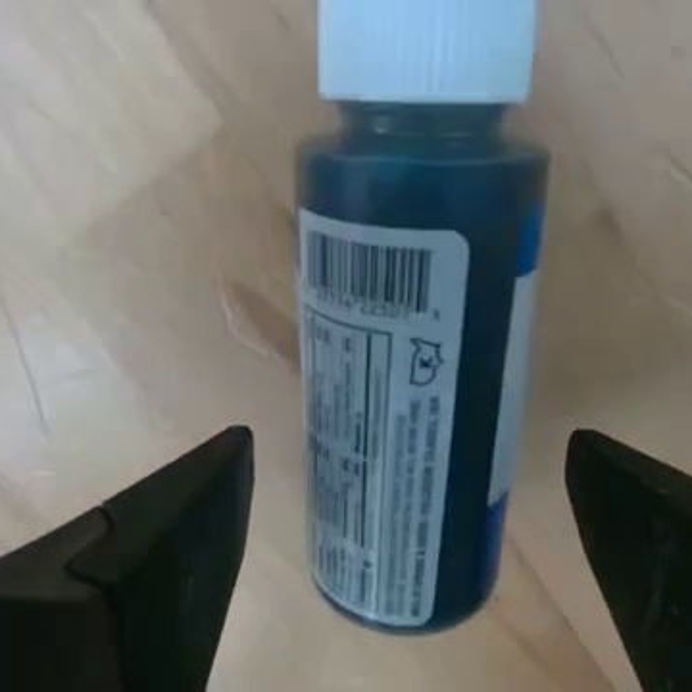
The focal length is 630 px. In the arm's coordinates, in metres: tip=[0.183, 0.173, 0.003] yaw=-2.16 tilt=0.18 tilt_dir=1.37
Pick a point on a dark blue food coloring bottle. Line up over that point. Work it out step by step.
Dark blue food coloring bottle: pixel (410, 385)
Spot straight below the gripper: (421, 448)
Gap right in the picture ≈ -0.001 m
Gap up in the picture ≈ 0.025 m
Picture right, in the arm's axes = (cos(yaw), sin(yaw)) = (cos(-2.16), sin(-2.16)) = (-0.556, -0.831)
Picture up, in the arm's axes = (-sin(yaw), cos(yaw)) = (0.831, -0.556)
Move = gap right × picture right + gap up × picture up = -0.001 × (-0.556, -0.831) + 0.025 × (0.831, -0.556) = (0.021, -0.013) m
Goal = tip + move = (0.183, 0.173) + (0.021, -0.013) = (0.204, 0.160) m
Length of the move = √(0.021² + (-0.013)²) = 0.025 m
Already lined up (within 0.02 m)? 0.025 ≥ 0.02, so no
